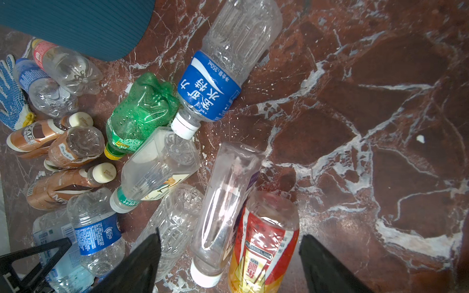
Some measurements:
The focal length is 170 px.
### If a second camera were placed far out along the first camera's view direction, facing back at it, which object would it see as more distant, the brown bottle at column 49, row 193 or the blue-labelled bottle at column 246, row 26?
the blue-labelled bottle

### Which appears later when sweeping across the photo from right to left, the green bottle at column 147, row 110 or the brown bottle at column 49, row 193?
the brown bottle

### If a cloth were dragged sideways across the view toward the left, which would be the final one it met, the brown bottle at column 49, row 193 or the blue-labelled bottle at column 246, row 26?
the brown bottle

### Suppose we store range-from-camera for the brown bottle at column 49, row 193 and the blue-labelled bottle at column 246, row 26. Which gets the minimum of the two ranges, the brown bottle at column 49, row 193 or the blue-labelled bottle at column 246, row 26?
the blue-labelled bottle

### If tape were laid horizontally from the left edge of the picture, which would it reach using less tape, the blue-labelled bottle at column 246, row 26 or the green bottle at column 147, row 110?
the green bottle

